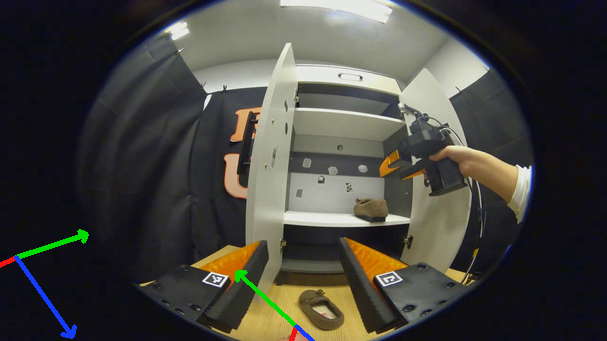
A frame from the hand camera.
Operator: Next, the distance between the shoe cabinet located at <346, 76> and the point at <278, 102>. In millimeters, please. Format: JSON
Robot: {"estimate_mm": 464}
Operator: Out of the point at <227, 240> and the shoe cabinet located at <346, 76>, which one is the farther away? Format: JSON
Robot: {"estimate": "point at <227, 240>"}
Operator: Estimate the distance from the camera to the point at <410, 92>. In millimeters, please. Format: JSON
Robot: {"estimate_mm": 454}
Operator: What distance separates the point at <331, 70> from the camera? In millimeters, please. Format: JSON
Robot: {"estimate_mm": 582}
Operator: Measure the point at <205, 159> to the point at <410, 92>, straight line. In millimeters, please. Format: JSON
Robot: {"estimate_mm": 1329}
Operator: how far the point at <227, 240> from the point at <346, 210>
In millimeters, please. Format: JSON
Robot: {"estimate_mm": 910}
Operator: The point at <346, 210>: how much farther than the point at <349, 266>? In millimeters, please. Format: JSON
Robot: {"estimate_mm": 734}
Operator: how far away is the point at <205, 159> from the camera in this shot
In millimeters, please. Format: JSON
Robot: {"estimate_mm": 951}
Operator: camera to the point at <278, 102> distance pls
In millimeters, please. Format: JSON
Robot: {"estimate_mm": 378}
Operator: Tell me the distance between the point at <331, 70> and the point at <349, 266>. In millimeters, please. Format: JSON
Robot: {"estimate_mm": 834}
